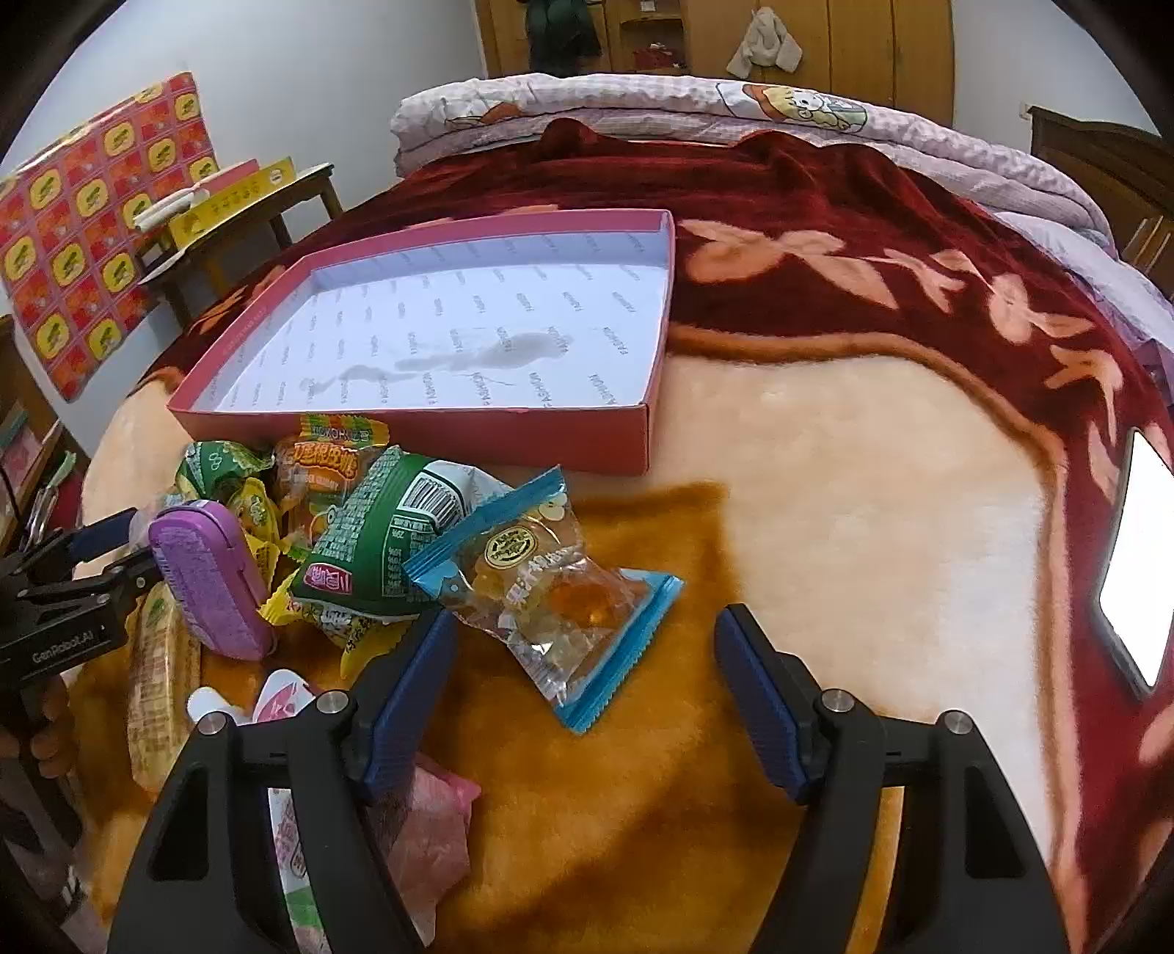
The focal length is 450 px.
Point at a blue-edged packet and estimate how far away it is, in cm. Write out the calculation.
Position in the image: (515, 571)
Opposite edges: (473, 511), (634, 664)
Size in the image = sqrt((634 - 473)^2 + (664 - 511)^2) = 222 px
Real size: about 6.0 cm
Distance from the camera = focal length * real size / size in the image = 450 * 6.0 / 222 = 12.2 cm
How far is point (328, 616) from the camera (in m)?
0.115
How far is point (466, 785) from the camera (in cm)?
10.0
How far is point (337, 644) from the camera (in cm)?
12.1
